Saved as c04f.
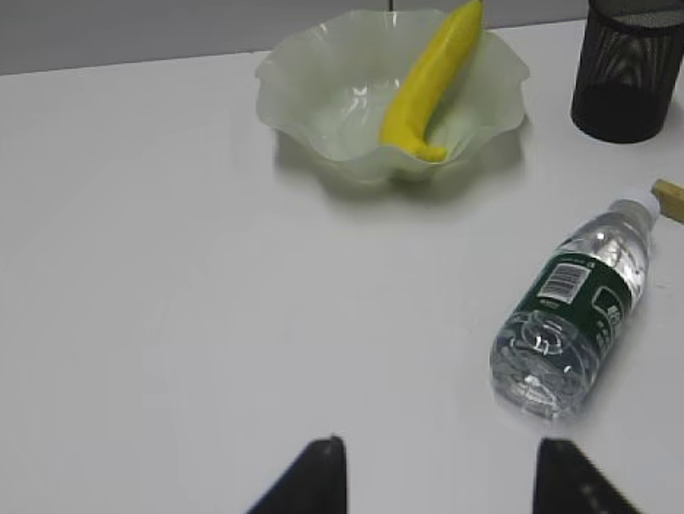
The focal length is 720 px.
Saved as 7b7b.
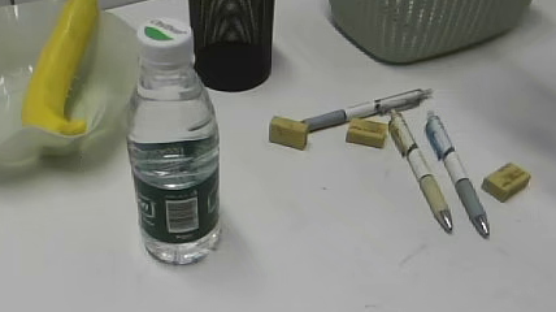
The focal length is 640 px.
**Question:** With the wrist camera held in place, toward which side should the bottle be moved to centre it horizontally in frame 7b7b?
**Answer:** Right.

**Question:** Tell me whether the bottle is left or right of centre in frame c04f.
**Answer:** Right.

